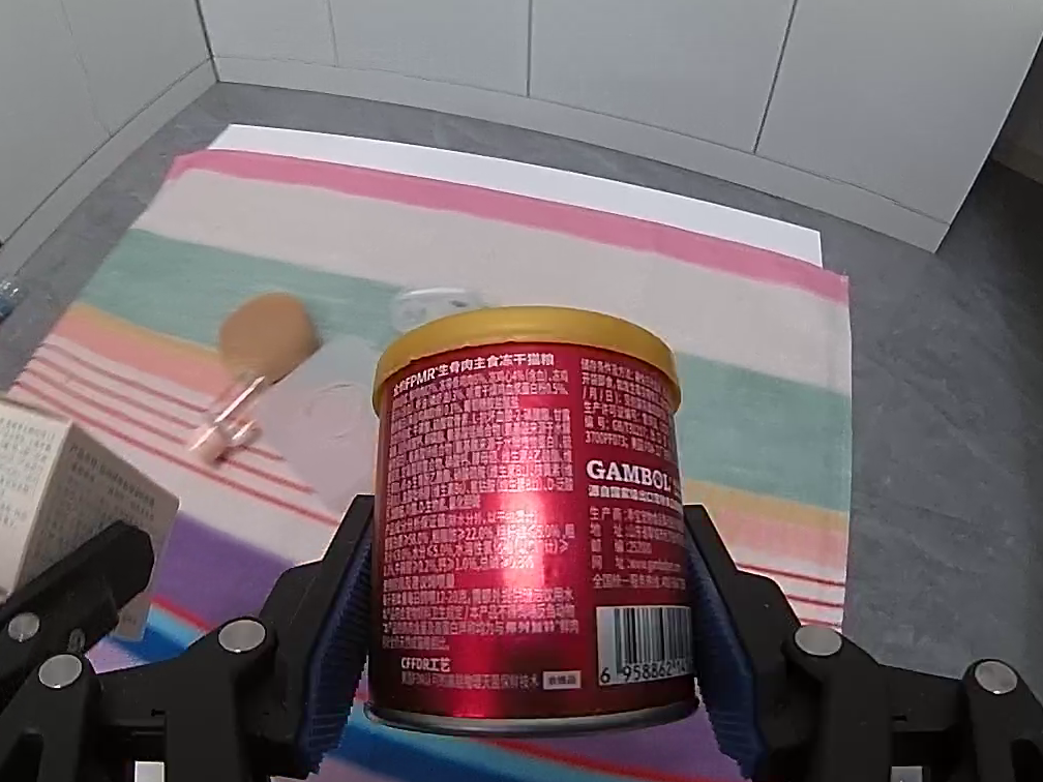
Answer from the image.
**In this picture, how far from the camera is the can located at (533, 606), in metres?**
about 0.079 metres

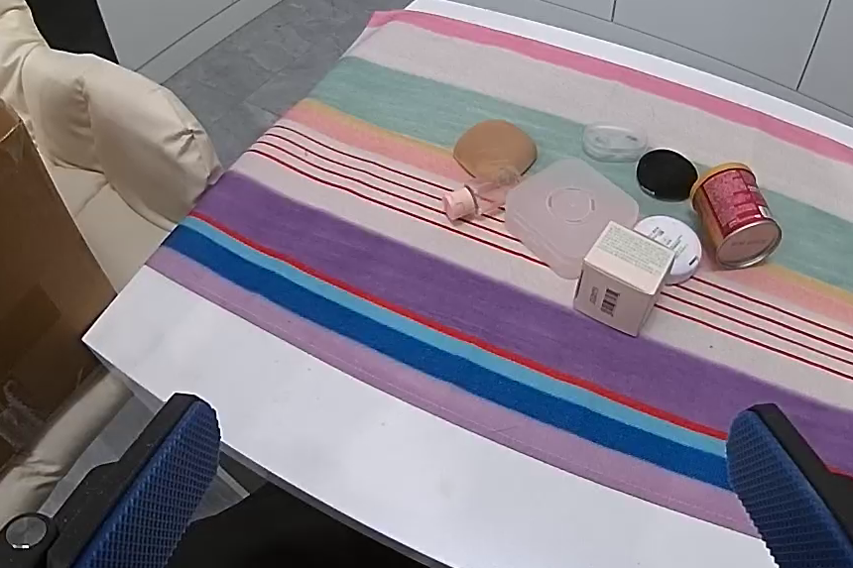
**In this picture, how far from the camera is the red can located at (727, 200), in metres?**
about 0.426 metres

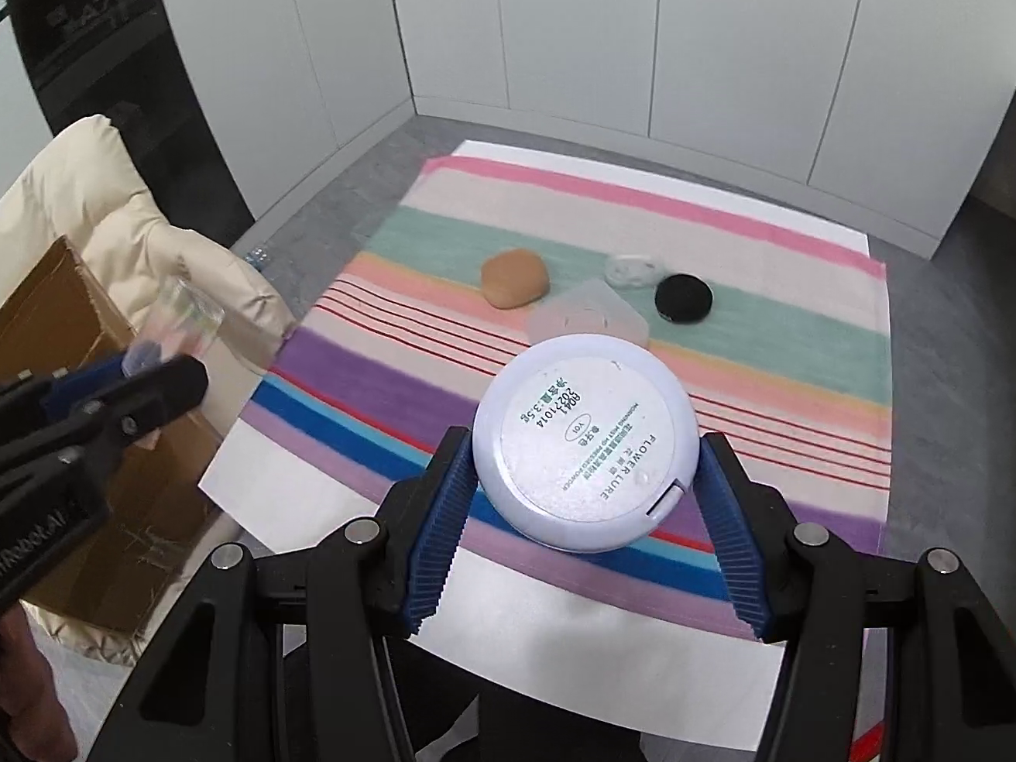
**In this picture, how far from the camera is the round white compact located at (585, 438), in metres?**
about 0.111 metres

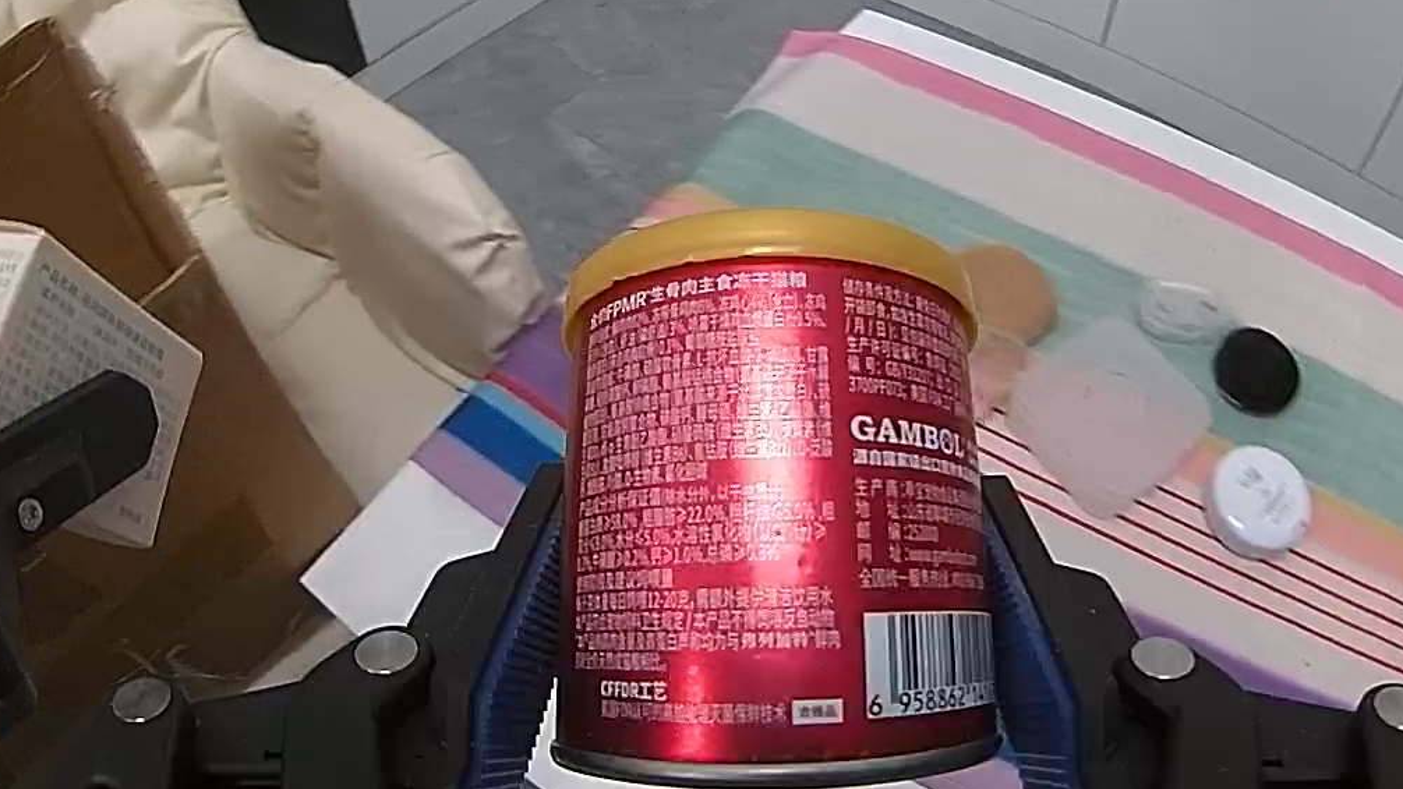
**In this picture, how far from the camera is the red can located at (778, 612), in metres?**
about 0.078 metres

